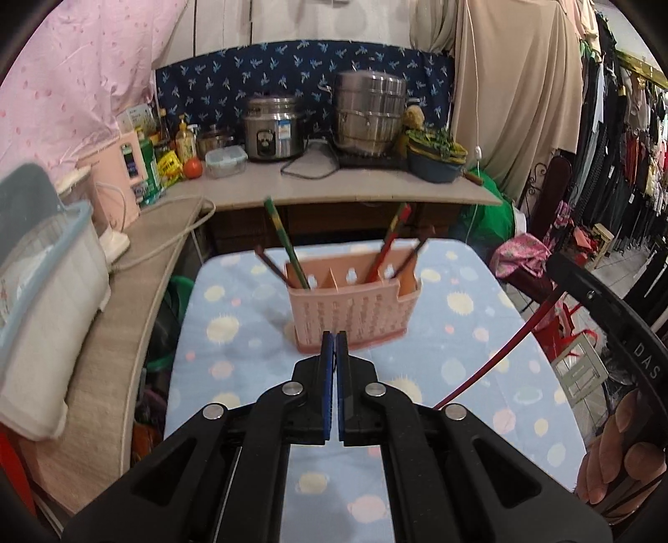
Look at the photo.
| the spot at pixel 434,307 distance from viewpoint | 466 mm |
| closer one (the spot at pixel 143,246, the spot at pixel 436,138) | the spot at pixel 143,246 |
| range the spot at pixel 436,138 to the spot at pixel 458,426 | 919 mm |
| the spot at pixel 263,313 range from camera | 448 mm |
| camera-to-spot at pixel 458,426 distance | 57 mm |
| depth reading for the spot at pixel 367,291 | 311 mm |
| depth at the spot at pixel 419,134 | 812 mm |
